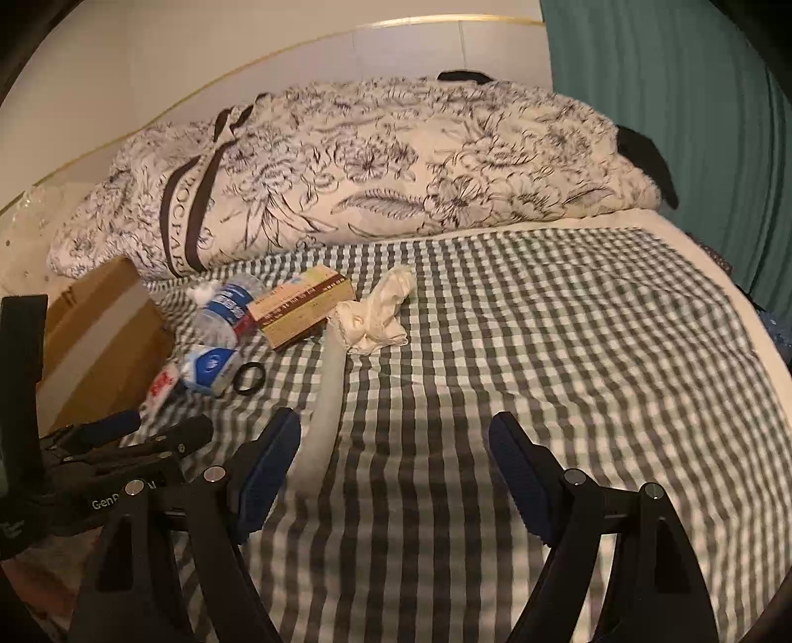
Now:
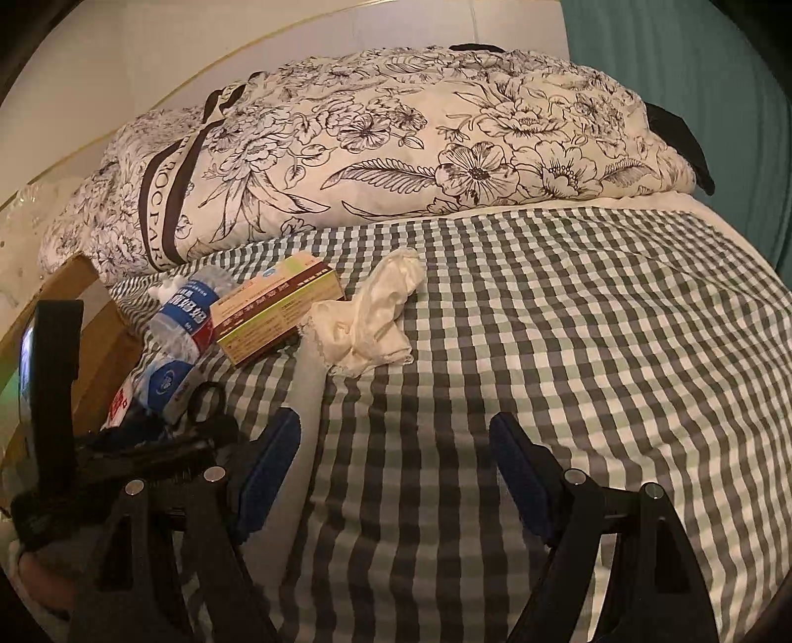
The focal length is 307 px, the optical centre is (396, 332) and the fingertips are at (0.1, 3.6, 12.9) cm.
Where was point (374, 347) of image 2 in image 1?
[382, 332]
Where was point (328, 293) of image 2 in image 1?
[344, 296]
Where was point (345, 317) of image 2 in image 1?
[360, 312]
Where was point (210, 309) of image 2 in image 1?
[247, 307]
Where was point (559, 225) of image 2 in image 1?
[522, 244]
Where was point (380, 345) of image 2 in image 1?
[386, 331]
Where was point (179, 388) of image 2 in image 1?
[224, 367]
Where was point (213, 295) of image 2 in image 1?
[248, 296]
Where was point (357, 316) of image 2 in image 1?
[370, 311]
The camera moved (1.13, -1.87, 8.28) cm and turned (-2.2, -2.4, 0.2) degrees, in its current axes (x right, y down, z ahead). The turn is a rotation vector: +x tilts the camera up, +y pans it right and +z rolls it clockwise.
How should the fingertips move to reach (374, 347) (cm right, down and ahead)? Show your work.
Same point in image 1: (382, 332)
Lens distortion: small
Corrected for the turn = (382, 332) rotated by (2.2, 2.4, -0.2) degrees = (395, 320)
Shift in y = 320 - 347 = -27 px
Pixels from centre = 320 - 332 = -12 px
Depth = (focal length * move down - pixels from centre * move ahead) / shift = (307 * (-1.87) - (-12) * 8.28) / (-27) = (-574.09 - (-99.36)) / (-27) = -474.73 / (-27) = 17.6 cm
Right of the camera = (x - centre x) * depth / focal length = (374 - 396) * 17.6 / 307 = -1.3 cm
Down from the camera = (y - centre y) * depth / focal length = (347 - 332) * 17.6 / 307 = 0.9 cm
From the fingertips = (right, down, depth) - fingertips = (-1.3, 0.9, 17.6) - (0.1, 3.6, 12.9) = (-1.4, -2.7, 4.7) cm
If I closed now, would that point be between the fingertips? no
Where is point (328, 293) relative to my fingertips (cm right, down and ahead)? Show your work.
Same point in image 1: (344, 296)
Lens distortion: small
Corrected for the turn = (344, 296) rotated by (2.2, 2.4, -0.2) degrees = (357, 284)
Shift in x = 357 - 328 = 29 px
Pixels from centre = 357 - 396 = -39 px
Depth = (focal length * move right - pixels from centre * move ahead) / shift = (307 * 1.13 - (-39) * 8.28) / 29 = (346.91 - (-322.92)) / 29 = 669.83 / 29 = 23.1 cm
Right of the camera = (x - centre x) * depth / focal length = (328 - 396) * 23.1 / 307 = -5.1 cm
Down from the camera = (y - centre y) * depth / focal length = (293 - 332) * 23.1 / 307 = -2.9 cm
From the fingertips = (right, down, depth) - fingertips = (-5.1, -2.9, 23.1) - (0.1, 3.6, 12.9) = (-5.2, -6.5, 10.2) cm
If I closed now, would that point be between the fingertips? no
